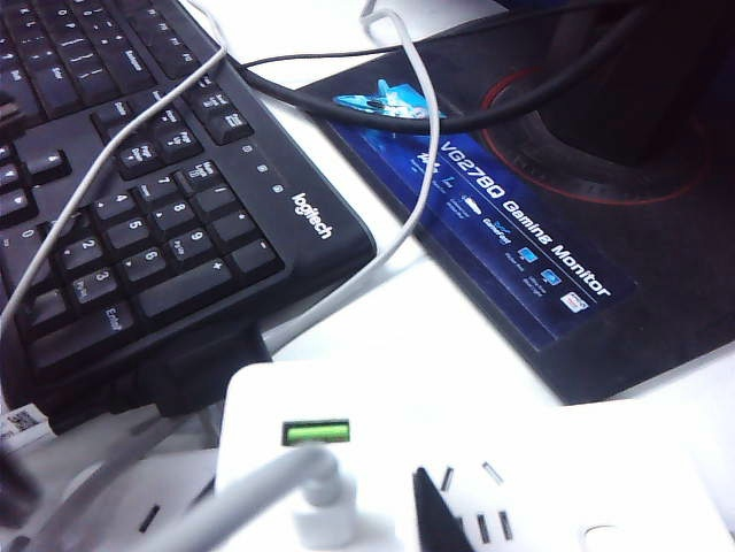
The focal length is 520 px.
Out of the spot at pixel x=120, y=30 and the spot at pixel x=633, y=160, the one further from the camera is the spot at pixel x=120, y=30.
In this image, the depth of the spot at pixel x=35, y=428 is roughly 18.4 cm.
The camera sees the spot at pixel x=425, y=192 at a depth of 24.7 cm.
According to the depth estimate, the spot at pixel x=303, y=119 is 30.5 cm from the camera.
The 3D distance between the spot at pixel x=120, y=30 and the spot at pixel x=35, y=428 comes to 24.0 cm.
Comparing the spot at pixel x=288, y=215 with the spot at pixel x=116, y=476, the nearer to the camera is the spot at pixel x=116, y=476.
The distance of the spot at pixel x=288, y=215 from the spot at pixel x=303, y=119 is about 9.9 cm.
